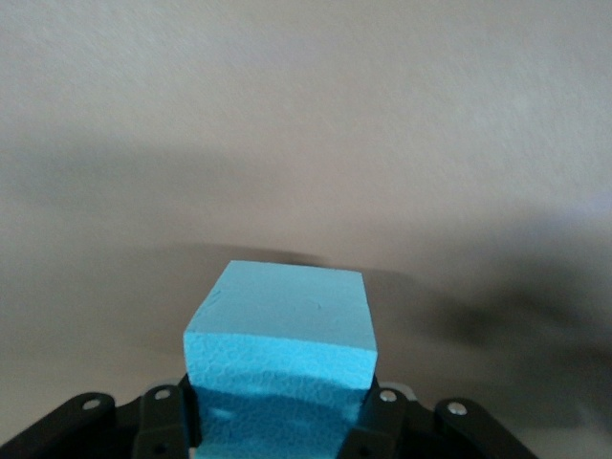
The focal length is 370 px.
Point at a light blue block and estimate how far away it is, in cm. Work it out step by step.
Location: (281, 344)
Endpoints: (185, 360), (375, 360)
Size in the image = 375 - 185 = 190 px
Actual size ≈ 5.9 cm
Distance = focal length · actual size / size in the image = 370 · 5.9 / 190 = 11.5 cm
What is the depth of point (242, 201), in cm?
20.0
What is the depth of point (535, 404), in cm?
22.2
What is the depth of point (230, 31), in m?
0.18
